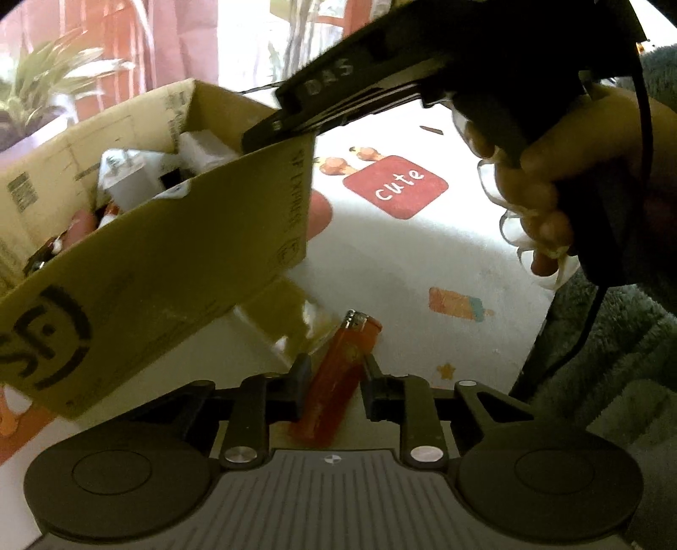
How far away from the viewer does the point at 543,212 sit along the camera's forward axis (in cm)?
10.9

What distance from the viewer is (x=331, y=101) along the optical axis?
0.311 ft

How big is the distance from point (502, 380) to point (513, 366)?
0.054ft

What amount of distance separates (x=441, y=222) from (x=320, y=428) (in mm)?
210

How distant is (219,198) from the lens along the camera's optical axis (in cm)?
13.2

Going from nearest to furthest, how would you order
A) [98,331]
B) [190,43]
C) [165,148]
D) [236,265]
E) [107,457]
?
1. [107,457]
2. [98,331]
3. [236,265]
4. [165,148]
5. [190,43]

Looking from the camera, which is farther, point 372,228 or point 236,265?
point 372,228

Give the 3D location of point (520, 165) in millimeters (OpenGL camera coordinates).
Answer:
(75, 48, -104)

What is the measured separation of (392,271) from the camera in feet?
0.755

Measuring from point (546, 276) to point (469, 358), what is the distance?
0.079 m

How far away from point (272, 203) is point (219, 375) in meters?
0.101

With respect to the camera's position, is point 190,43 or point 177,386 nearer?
point 177,386

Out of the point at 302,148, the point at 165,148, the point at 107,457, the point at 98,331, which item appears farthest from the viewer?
the point at 165,148

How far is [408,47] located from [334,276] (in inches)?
6.53

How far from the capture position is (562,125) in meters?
0.080

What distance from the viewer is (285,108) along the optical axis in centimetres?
10.7

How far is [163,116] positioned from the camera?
0.205 metres

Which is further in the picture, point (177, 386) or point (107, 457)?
point (177, 386)

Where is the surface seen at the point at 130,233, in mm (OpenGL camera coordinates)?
(-80, 21, -106)

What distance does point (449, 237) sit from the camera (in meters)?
0.260

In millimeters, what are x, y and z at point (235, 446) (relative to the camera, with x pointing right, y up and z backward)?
(-22, -36, -62)

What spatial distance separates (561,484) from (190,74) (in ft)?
1.893

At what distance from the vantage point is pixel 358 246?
24.2 centimetres
